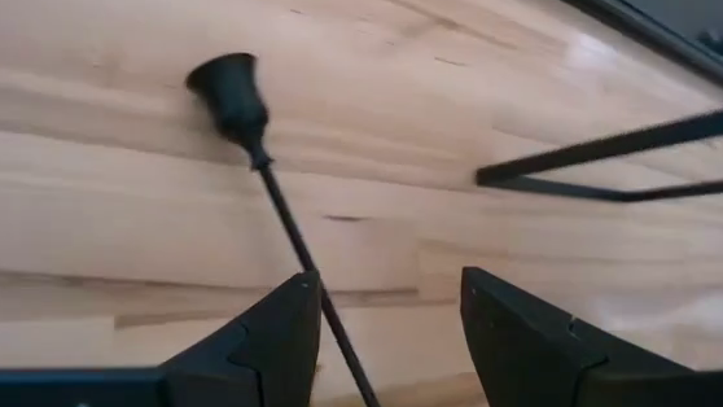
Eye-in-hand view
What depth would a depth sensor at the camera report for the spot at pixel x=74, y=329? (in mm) Roughly 160 mm.
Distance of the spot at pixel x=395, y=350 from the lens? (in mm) Roughly 243 mm.
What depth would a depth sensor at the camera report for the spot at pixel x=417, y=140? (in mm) Roughly 271 mm.
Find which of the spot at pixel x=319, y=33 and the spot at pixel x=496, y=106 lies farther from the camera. The spot at pixel x=496, y=106.
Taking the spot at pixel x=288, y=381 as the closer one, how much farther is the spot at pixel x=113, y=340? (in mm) Roughly 95 mm.
